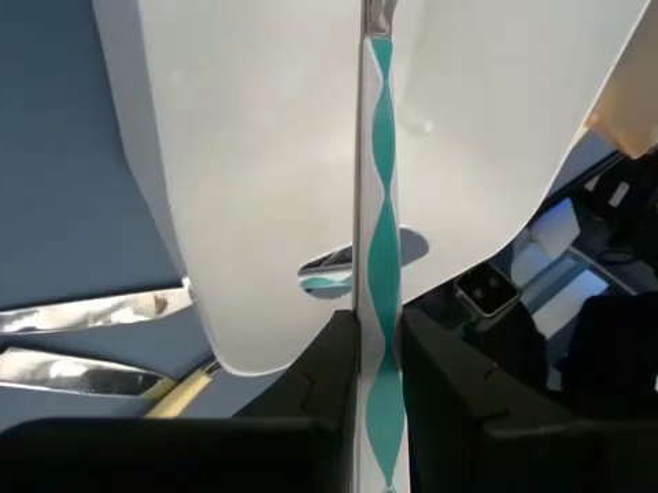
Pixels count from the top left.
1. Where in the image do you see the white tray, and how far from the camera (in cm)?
x=263, y=165, 19 cm
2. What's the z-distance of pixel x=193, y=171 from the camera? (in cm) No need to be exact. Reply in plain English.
17 cm, roughly.
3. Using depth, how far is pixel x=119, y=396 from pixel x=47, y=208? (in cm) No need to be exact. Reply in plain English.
Close to 12 cm.
